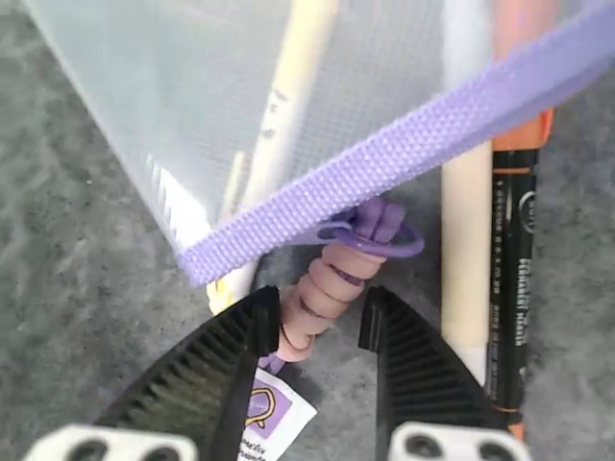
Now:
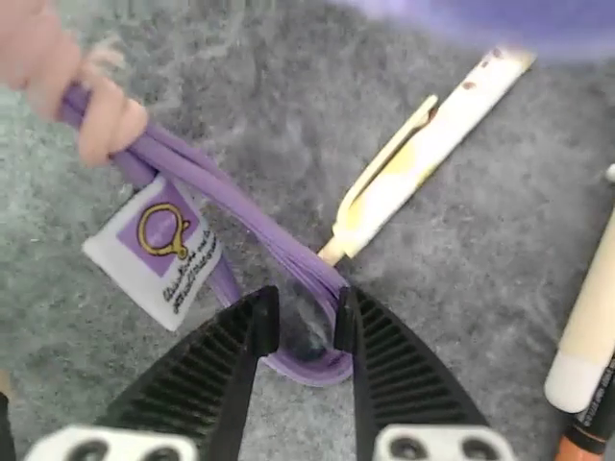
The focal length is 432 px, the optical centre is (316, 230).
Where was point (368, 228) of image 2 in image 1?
[228, 289]
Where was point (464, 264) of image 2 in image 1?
hidden
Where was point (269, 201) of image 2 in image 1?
[137, 293]
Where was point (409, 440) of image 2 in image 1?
on the gripper
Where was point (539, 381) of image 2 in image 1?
hidden
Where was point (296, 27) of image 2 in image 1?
[95, 128]
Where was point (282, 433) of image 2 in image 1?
out of view
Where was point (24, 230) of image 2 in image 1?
out of view
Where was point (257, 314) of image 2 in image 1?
on the gripper
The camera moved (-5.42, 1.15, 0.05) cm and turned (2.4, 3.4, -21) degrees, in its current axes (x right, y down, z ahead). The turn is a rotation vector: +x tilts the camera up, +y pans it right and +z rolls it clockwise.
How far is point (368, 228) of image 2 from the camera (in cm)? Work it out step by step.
In image 1: (228, 289)
Lens distortion: small
With the camera's turn undone = (228, 289) rotated by (-2.4, -3.4, 21) degrees = (182, 267)
Parallax in x = 182 - 368 = -186 px
Pixels from centre = 182 - 316 = -134 px
Depth = (focal length · move right - pixels from centre · move ahead) / parallax = (432 · (-5.42) - (-134) · 0.05) / (-186) = (-2341.44 - (-6.7)) / (-186) = -2334.74 / (-186) = 12.6 cm
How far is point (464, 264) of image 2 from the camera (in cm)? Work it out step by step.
In image 1: hidden, so can't triangulate
Estimated depth ≈ 13.1 cm
